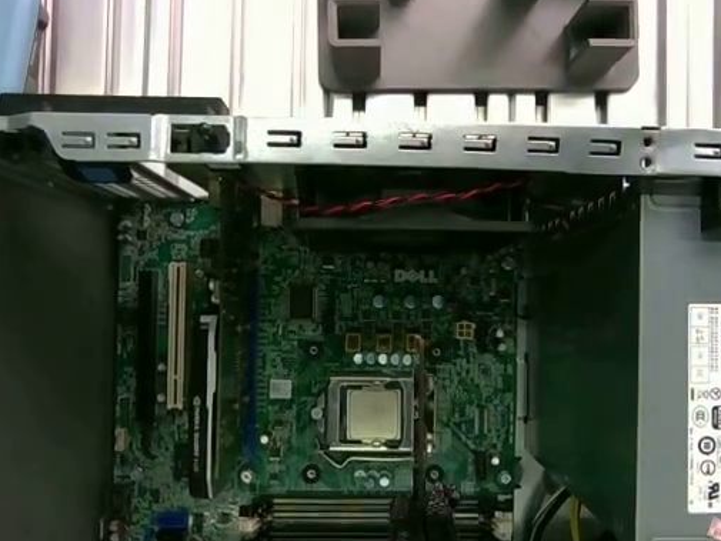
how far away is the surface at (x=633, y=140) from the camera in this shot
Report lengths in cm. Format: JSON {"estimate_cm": 19.3}
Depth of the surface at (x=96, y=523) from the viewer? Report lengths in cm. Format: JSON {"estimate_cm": 31.8}
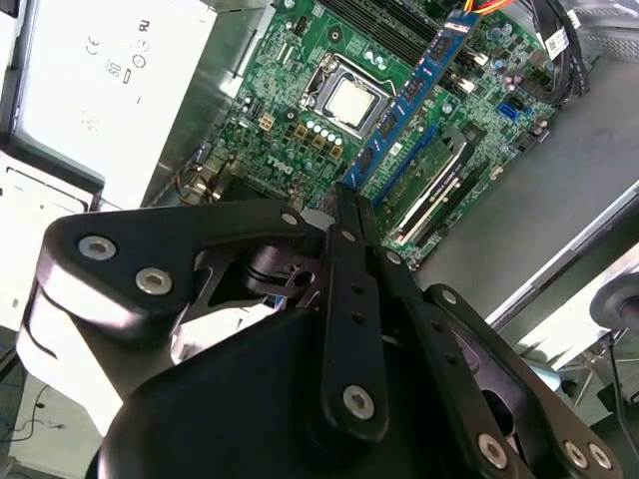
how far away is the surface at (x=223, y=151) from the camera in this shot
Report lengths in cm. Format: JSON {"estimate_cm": 37.1}
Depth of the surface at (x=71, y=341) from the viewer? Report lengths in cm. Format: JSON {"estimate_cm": 7.4}
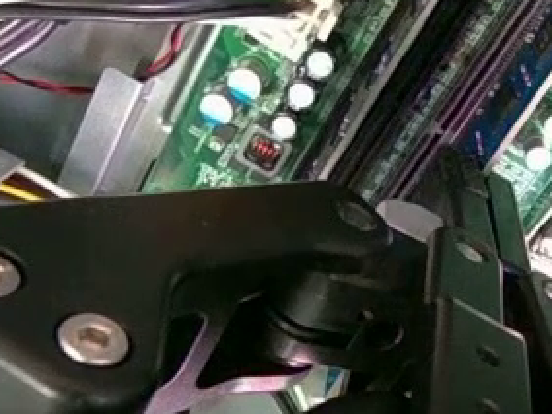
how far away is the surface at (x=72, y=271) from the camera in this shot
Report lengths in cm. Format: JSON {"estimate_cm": 8.7}
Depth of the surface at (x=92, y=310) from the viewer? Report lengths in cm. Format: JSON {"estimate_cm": 8.3}
